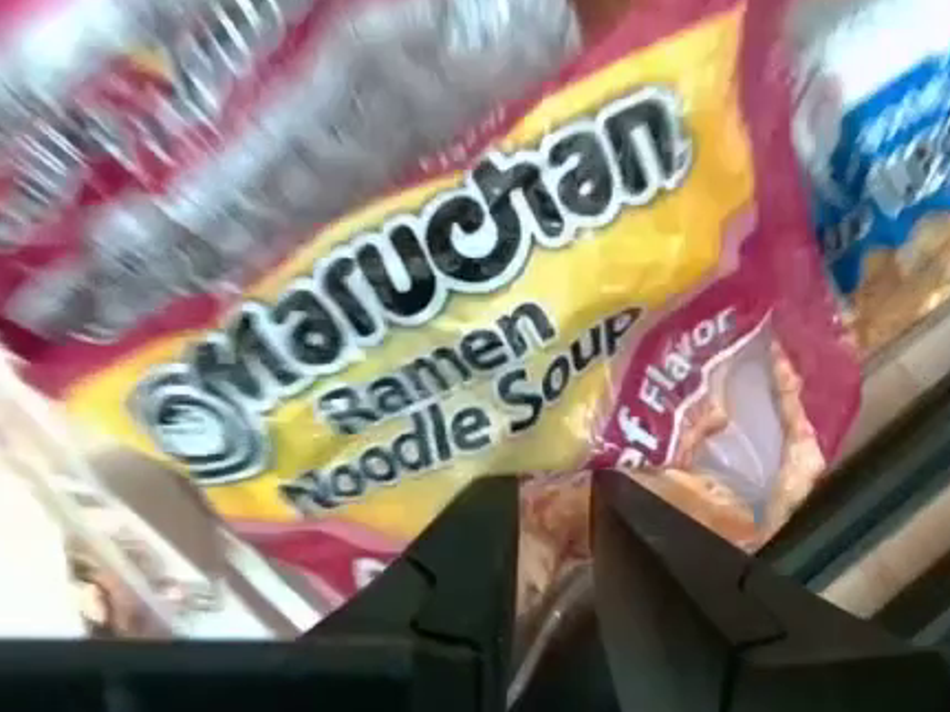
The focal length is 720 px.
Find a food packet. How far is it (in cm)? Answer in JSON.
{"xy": [549, 314], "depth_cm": 9.3}
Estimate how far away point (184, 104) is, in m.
0.09
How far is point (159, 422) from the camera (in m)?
0.10
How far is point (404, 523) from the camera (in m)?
0.10
